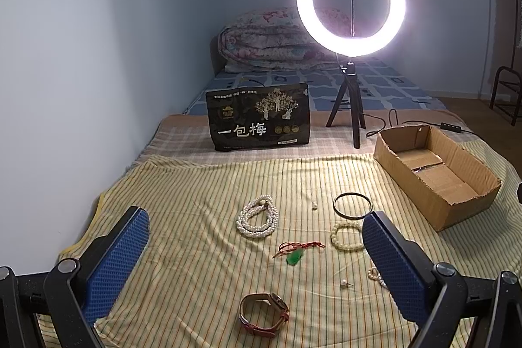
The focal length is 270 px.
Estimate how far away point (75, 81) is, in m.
0.413
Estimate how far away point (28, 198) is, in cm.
29.2
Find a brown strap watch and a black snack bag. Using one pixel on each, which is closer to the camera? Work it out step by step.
Brown strap watch: pixel (274, 301), depth ≈ 27.9 cm
Black snack bag: pixel (246, 117), depth ≈ 61.5 cm
Comparison: 27.9 < 61.5
Closer to the camera: brown strap watch
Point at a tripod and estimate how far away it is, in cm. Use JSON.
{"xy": [351, 86], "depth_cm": 60.4}
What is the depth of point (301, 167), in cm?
55.3
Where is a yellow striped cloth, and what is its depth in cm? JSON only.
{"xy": [171, 332], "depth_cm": 25.1}
